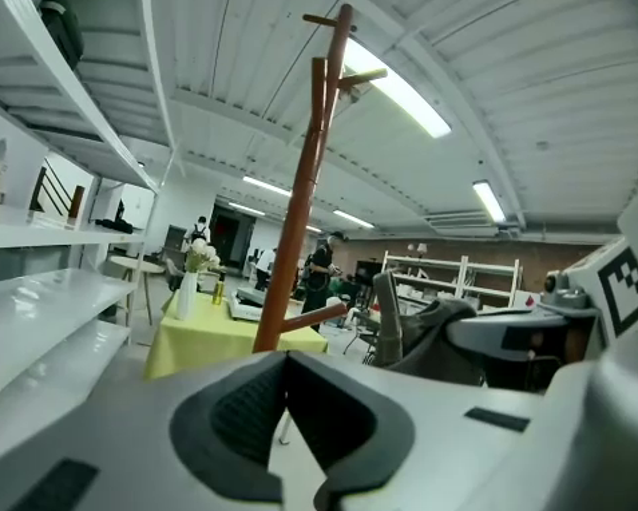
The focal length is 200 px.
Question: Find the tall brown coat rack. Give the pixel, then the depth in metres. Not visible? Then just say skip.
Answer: (302, 209), 0.25 metres

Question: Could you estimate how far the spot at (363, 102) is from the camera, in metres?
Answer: 1.70 metres

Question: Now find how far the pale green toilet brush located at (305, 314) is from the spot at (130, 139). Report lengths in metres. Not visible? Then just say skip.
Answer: skip

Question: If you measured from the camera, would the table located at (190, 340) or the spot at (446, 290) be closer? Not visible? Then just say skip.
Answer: the table located at (190, 340)

